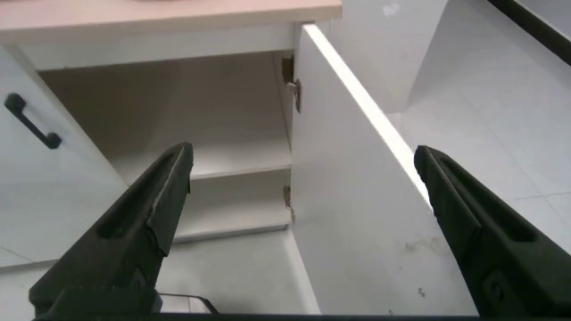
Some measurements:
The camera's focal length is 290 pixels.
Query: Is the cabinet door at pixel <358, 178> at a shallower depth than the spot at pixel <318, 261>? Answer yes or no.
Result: Yes.
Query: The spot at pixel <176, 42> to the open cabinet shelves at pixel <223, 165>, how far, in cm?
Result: 33.1cm.
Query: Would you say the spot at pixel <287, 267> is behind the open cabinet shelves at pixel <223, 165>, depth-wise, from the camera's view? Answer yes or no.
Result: Yes.
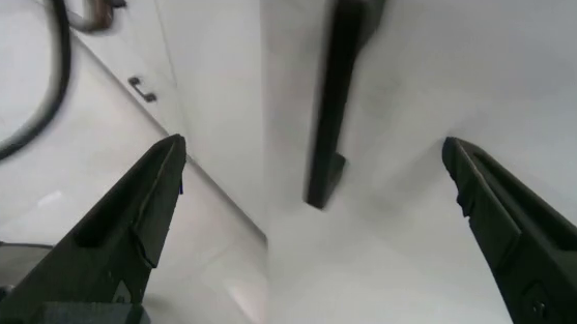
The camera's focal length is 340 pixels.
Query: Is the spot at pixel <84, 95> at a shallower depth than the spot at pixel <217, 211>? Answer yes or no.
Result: No.
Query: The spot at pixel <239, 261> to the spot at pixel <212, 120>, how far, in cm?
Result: 35.2cm.
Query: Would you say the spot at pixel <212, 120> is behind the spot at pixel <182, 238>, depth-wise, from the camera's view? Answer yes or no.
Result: No.
